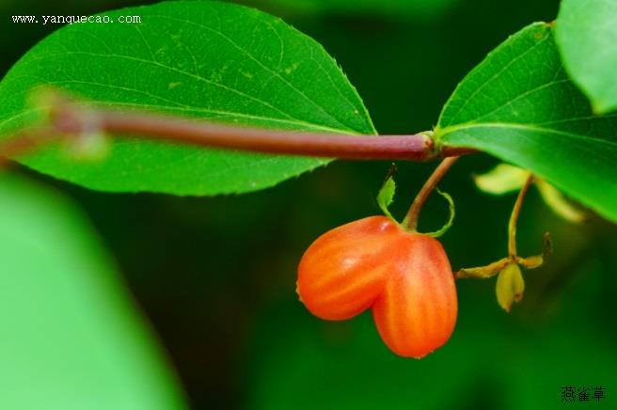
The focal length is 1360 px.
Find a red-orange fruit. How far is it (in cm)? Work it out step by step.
Pixel: (382, 282)
Edge pixels: (308, 248), (455, 316)
Span in the image = sqrt((455 - 308)**2 + (316 - 248)**2) = 162 px
Physical span ~ 1.7 cm
Depth = focal length * physical span / span in the image = 1360 * 1.7 / 162 = 14.3 cm
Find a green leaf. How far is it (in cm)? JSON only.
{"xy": [387, 193], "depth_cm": 14.3}
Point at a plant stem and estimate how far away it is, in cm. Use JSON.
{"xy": [515, 217], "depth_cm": 14.9}
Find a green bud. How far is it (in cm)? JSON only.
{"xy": [510, 286], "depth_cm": 14.7}
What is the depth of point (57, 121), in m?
0.098
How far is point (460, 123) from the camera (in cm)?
13.8
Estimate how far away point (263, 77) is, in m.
0.146
